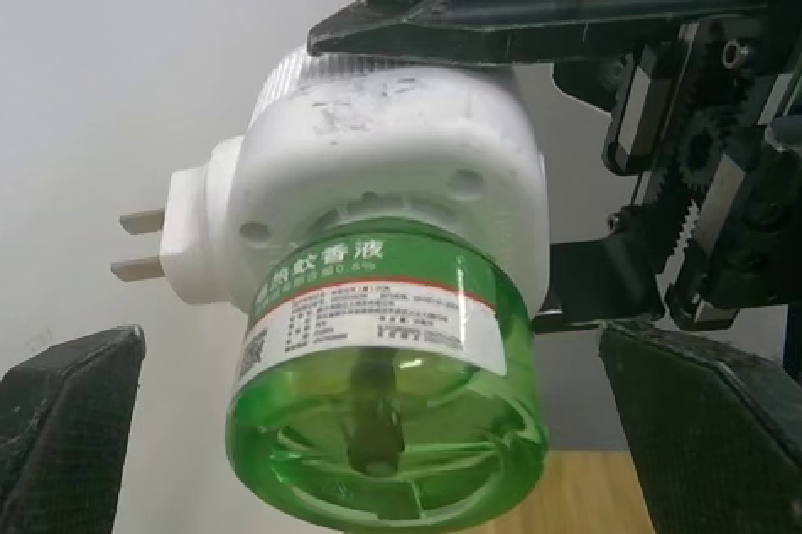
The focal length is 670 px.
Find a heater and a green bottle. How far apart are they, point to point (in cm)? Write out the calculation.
Heater: at (373, 171), depth ≈ 9.2 cm
Green bottle: at (380, 392), depth ≈ 8.0 cm
Difference across the image ≈ 2.8 cm
Depth difference = 9.2 - 8.0 = 1.2 cm
Straight-line distance = √(difference across the image² + depth difference²) = √(2.8² + 1.2²) = 3.0 cm
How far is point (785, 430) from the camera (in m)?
0.065
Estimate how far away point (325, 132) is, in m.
0.094
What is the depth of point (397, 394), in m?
0.080
